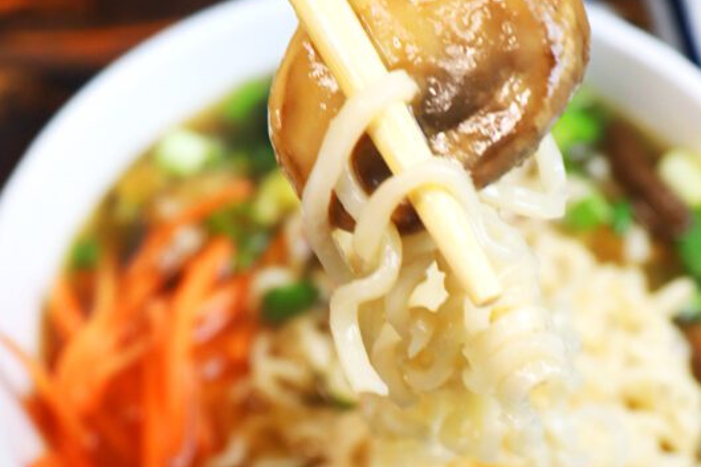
Q: Depth of the sliced mushroom at (x=452, y=53) from the viewer in metres? Number only.
A: 0.296
Q: If I'm looking through this camera, how far away is the spot at (x=73, y=344) in metres? Number only.
A: 0.404
Q: How far apart, point to point, are the spot at (x=153, y=463) and the sliced mushroom at (x=452, y=53) in metres? Number only.
A: 0.136
Q: What's the distance from my viewpoint to the spot at (x=227, y=346) in metres? Number only.
A: 0.415
Q: Please identify which of the spot at (x=153, y=463) and the spot at (x=392, y=327) is nearest the camera.
A: spot at (x=392, y=327)
